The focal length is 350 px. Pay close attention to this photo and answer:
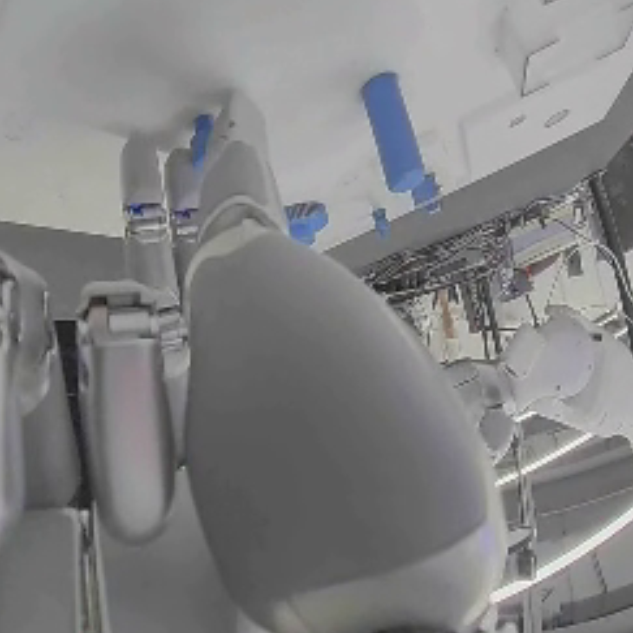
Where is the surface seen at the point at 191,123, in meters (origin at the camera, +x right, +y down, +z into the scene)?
(-0.049, -0.060, 0.123)

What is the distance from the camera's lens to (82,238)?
0.207 metres

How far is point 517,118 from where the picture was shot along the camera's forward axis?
0.218m

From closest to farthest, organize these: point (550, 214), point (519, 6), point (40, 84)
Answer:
1. point (40, 84)
2. point (519, 6)
3. point (550, 214)

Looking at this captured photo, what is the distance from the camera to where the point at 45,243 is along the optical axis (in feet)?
0.641

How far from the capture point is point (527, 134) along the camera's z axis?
256 millimetres

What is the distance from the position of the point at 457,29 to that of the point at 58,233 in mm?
249

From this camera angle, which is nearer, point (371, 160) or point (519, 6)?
point (519, 6)

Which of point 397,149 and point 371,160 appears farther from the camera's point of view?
point 371,160

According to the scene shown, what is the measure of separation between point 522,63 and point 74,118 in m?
0.190

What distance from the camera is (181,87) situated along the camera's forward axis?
0.102 metres

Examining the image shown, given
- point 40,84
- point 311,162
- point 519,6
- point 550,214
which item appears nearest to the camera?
point 40,84

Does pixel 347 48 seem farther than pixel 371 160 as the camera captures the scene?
No

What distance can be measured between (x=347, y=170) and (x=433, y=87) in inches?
3.13

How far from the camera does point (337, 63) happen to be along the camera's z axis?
4.55 inches

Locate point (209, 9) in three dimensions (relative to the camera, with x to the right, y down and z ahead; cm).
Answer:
(-2.8, -6.7, 7.8)

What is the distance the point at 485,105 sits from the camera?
192mm

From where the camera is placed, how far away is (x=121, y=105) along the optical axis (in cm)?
10.0

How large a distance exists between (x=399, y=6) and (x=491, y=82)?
0.104 m

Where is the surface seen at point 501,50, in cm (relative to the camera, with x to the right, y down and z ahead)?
(9.6, -10.0, 14.1)

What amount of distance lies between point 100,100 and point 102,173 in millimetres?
58

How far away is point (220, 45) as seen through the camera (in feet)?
0.300

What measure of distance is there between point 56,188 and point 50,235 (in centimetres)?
6.3
